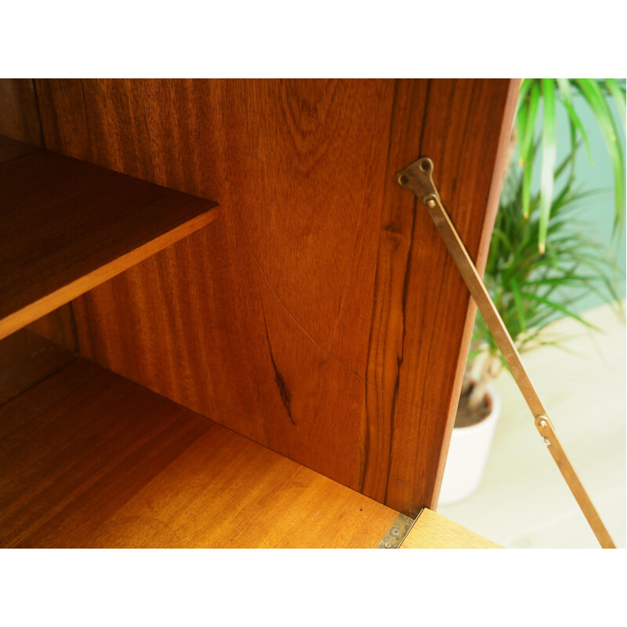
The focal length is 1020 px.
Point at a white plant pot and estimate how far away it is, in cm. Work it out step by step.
Location: (469, 454)
Edges: (448, 503), (495, 393)
Apparent size = sqrt((495 - 448)**2 + (503 - 393)**2) = 120 px
Real size ~ 16.1 cm
Depth = focal length * real size / apparent size = 1020 * 16.1 / 120 = 136.8 cm
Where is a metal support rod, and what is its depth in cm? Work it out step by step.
Location: (501, 332)
Edges: (413, 163), (607, 545)
Apparent size = sqrt((607 - 413)**2 + (545 - 163)**2) = 428 px
Real size ~ 30.5 cm
Depth = focal length * real size / apparent size = 1020 * 30.5 / 428 = 72.7 cm
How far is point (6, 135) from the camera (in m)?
0.879
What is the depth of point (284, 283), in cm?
79.9
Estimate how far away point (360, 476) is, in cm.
85.2
